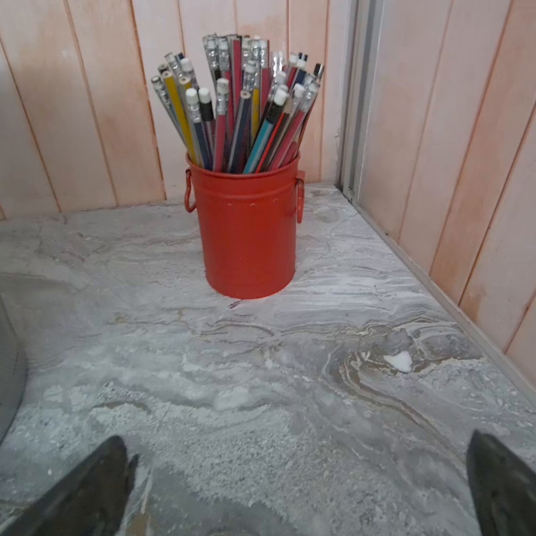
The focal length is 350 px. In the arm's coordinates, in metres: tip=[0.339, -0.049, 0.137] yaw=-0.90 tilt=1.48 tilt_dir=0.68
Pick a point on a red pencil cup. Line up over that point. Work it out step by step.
Red pencil cup: pixel (251, 206)
Spot straight below the gripper: below the picture
Gap right in the picture ≈ -0.046 m
Gap up in the picture ≈ 0.206 m
Picture right, in the arm's axes = (cos(yaw), sin(yaw)) = (cos(-0.90), sin(-0.90)) = (0.622, -0.783)
Picture up, in the arm's axes = (-sin(yaw), cos(yaw)) = (0.783, 0.622)
Move = gap right · picture right + gap up · picture up = -0.046 · (0.622, -0.783) + 0.206 · (0.783, 0.622) = (0.133, 0.164) m
New position = tip + move = (0.339, -0.049) + (0.133, 0.164) = (0.472, 0.115) m
Length of the move = √(0.133² + 0.164²) = 0.211 m
Lined up before moving (within 0.02 m)? 0.211 ≥ 0.02, so no
